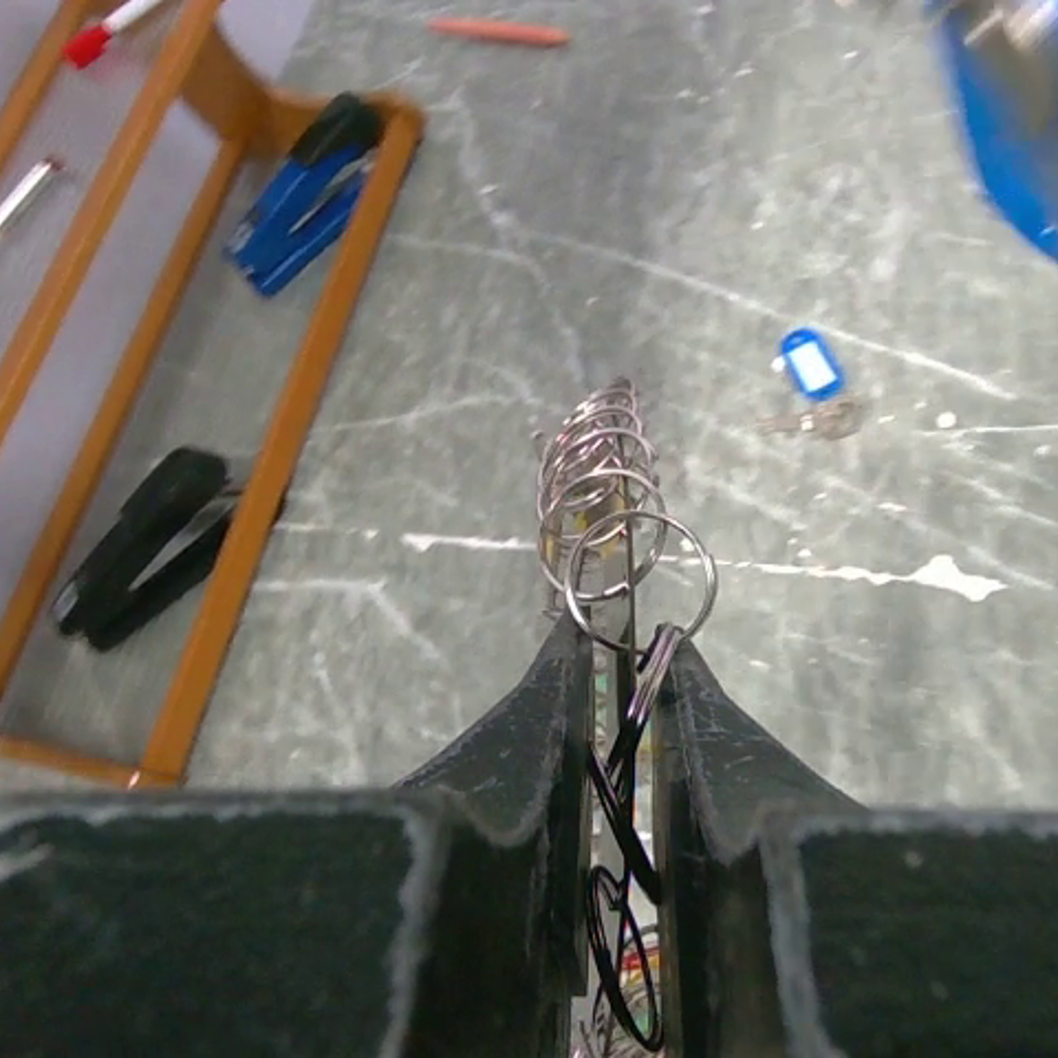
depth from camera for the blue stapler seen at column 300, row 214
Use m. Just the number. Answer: 0.608
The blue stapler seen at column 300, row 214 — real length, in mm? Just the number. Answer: 151
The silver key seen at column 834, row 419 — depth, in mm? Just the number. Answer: 445
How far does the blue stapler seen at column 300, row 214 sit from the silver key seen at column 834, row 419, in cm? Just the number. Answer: 41.3
